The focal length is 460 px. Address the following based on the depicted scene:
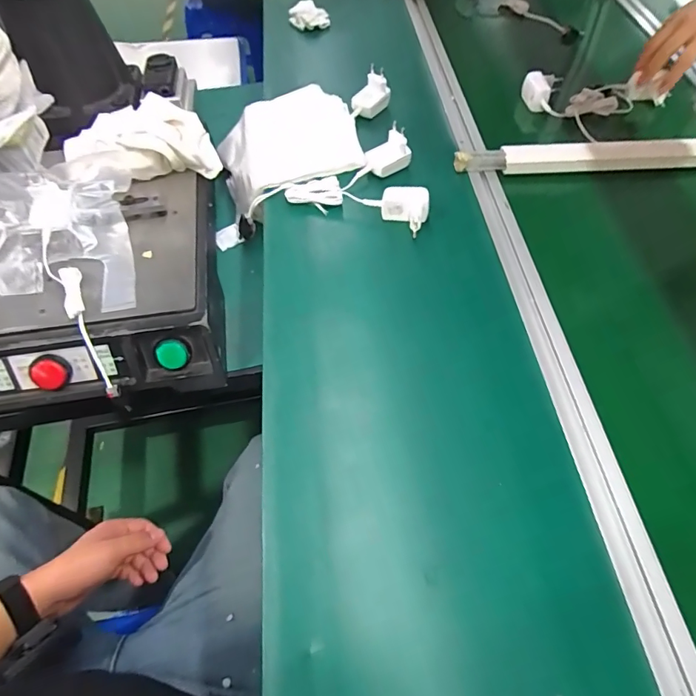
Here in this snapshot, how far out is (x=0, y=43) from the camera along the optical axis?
470 mm

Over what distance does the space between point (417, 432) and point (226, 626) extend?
1.050 ft

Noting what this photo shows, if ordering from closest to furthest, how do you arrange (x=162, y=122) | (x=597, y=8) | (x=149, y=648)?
(x=149, y=648) < (x=162, y=122) < (x=597, y=8)

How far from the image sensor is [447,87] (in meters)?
0.770

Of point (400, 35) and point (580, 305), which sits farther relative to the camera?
point (400, 35)

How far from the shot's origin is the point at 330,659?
0.448 metres

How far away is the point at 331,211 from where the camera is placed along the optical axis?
2.112ft

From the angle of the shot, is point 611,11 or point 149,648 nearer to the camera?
point 149,648

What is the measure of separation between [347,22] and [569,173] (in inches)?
27.16

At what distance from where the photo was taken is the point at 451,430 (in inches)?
24.20

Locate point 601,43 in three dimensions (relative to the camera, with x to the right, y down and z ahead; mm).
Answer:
(595, -715, 1091)

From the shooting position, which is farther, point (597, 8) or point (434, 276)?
point (597, 8)

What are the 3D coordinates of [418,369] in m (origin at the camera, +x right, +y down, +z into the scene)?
(0.093, 0.029, 0.610)

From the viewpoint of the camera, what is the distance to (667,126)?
77.9cm

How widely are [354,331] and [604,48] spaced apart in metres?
1.042

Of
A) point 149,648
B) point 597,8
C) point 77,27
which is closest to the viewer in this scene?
point 149,648

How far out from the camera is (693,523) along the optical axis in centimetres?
76.4

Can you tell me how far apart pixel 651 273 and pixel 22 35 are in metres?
1.066

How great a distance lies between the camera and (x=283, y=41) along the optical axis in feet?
3.341

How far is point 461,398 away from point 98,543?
46.6 cm

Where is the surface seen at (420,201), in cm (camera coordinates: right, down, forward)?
(9.3, -18.7, 59.5)

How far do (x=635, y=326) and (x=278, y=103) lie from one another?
709mm

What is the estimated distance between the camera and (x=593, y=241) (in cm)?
75.1
